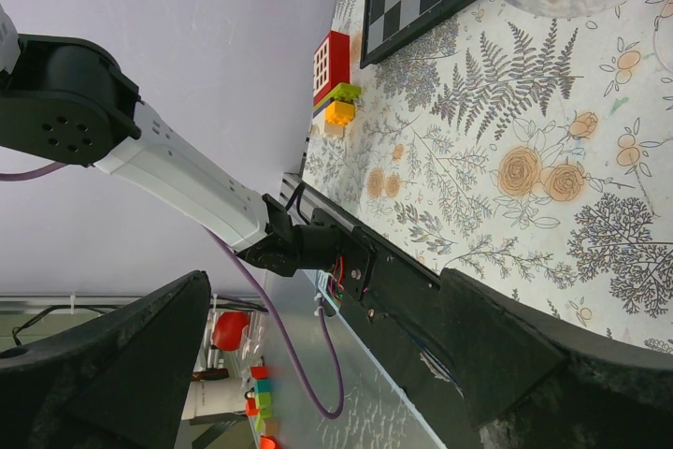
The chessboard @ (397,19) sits 0.407 m from the gripper's fingertips.
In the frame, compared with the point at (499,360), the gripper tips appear higher.
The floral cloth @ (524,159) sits 0.237 m from the gripper's fingertips.
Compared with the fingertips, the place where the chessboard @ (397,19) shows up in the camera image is higher.
